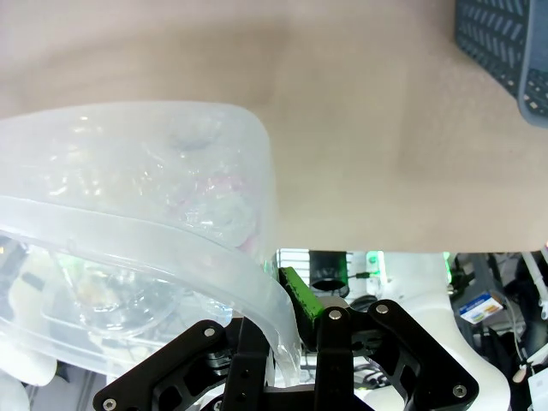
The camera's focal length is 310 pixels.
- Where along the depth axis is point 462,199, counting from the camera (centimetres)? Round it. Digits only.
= 34
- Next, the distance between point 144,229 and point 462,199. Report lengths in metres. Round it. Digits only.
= 0.37
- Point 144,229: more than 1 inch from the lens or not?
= yes
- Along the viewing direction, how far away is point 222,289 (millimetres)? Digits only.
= 91
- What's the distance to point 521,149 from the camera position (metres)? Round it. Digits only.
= 0.28
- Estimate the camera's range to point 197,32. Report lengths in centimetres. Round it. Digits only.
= 23
